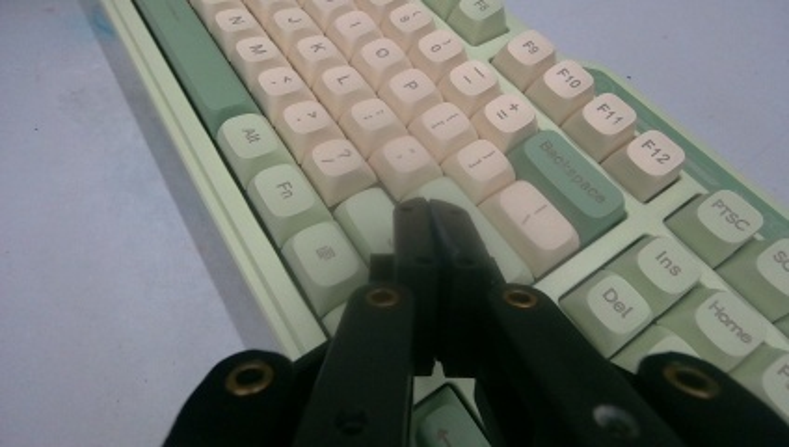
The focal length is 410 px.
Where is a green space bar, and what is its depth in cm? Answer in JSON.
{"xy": [220, 97], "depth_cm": 13.1}
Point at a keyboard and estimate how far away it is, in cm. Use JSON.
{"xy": [347, 107], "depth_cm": 13.5}
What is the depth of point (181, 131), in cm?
13.3
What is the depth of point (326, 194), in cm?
11.8
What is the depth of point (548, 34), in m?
0.219
